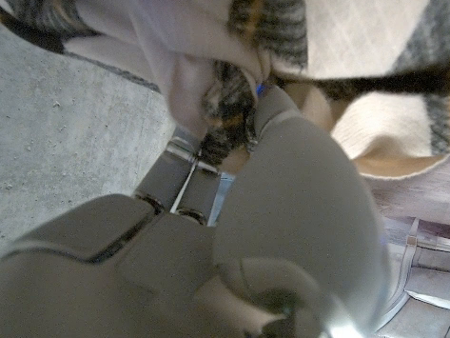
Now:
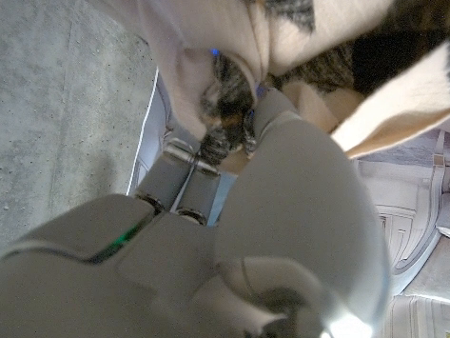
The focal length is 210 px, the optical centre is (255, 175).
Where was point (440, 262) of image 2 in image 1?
[408, 315]
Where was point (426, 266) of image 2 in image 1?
[396, 317]
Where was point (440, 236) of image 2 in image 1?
[409, 297]
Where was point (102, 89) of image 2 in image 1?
[158, 152]
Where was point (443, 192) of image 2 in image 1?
[412, 266]
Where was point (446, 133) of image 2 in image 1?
[420, 220]
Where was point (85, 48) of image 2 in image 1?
[150, 130]
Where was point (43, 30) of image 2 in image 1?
[129, 133]
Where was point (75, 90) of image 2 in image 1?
[143, 162]
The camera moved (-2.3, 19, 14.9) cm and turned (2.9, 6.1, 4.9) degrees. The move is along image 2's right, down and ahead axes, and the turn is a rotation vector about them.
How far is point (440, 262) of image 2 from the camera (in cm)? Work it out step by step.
Match in image 1: (408, 315)
Lens distortion: small, but non-square pixels can throw off triangulation
Depth by eye ~ 51.2 cm
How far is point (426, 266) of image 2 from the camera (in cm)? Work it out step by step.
Match in image 1: (396, 317)
Lens distortion: small, but non-square pixels can throw off triangulation
Depth by eye ~ 51.2 cm
